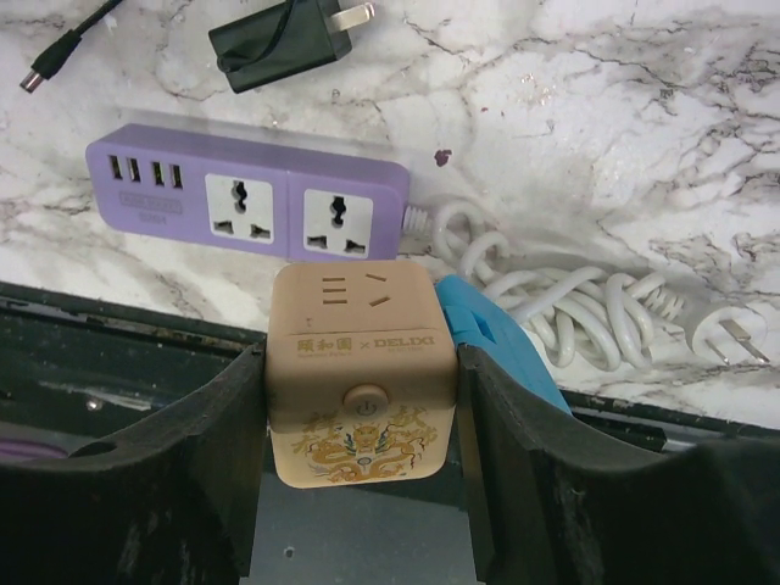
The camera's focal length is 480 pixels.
Judging sizes from this photo as if everything were the same distance away, would you overestimate or underestimate the size of the purple plastic power strip relative to the beige cube-shaped socket block at [361, 362]? -> Underestimate
If someone denied that the purple plastic power strip is nearer the camera than the beige cube-shaped socket block at [361, 362], would they be wrong or right? -> Right
If the purple plastic power strip stays put and the beige cube-shaped socket block at [361, 362] is nudged sideways toward it, is the beige cube-shaped socket block at [361, 362] nudged left or right? -> Left
To slide the purple plastic power strip toward the centre of the photo, which side of it should I push, left or right? -> Left
If the picture were flipped upside down, would the beige cube-shaped socket block at [361, 362] be below the black wall-plug adapter? -> No
